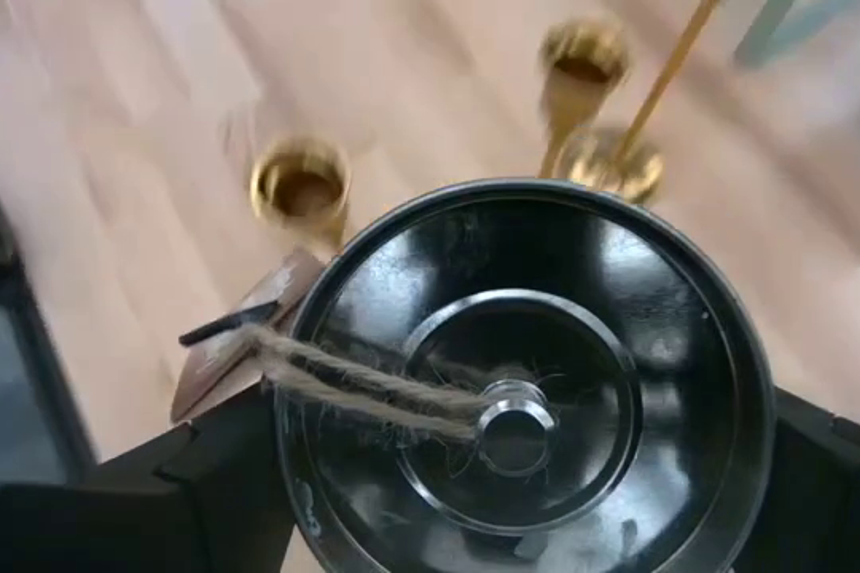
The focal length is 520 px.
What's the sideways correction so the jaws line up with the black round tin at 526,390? The side offset from the fingertips to the black round tin at 526,390 works out to 0.3 cm right.
